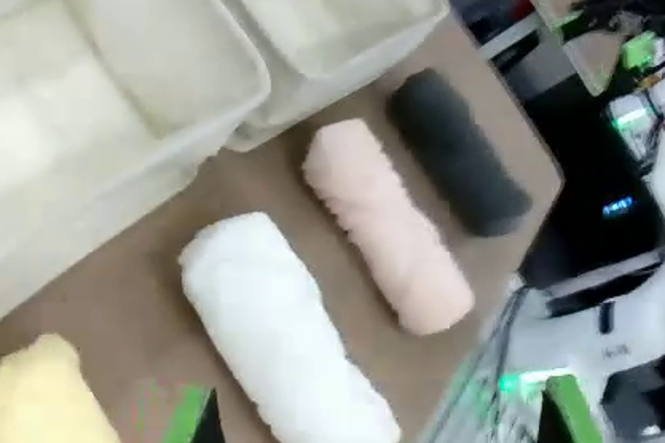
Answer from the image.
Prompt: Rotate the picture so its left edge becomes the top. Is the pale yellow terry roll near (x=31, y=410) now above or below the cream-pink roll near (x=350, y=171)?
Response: above

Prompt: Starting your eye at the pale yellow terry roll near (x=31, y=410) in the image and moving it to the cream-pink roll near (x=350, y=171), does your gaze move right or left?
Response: right

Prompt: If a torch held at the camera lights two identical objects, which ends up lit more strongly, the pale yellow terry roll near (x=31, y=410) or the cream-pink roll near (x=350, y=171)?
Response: the pale yellow terry roll

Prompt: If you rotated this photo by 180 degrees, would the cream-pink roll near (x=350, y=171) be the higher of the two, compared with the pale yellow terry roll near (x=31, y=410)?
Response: no

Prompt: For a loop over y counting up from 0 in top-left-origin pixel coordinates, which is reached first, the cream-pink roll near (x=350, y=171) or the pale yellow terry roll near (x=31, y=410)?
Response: the cream-pink roll

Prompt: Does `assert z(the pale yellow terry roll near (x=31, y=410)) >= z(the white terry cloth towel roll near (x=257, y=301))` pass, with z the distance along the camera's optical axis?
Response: no

